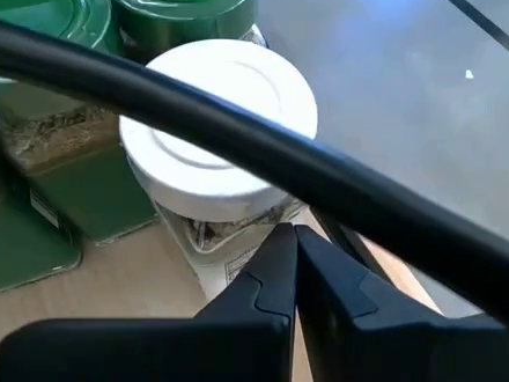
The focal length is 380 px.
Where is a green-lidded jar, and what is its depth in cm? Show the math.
Pixel: (184, 4)
Opposite edges: (116, 13), (256, 4)
Size in the image = sqrt((256 - 116)**2 + (13 - 4)**2) = 140 px
True size ~ 3.9 cm
Distance from the camera = focal length * true size / size in the image = 380 * 3.9 / 140 = 10.6 cm
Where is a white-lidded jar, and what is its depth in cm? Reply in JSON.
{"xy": [222, 201], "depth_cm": 7.5}
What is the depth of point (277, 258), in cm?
8.1
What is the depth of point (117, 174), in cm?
13.3
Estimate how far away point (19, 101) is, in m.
0.091
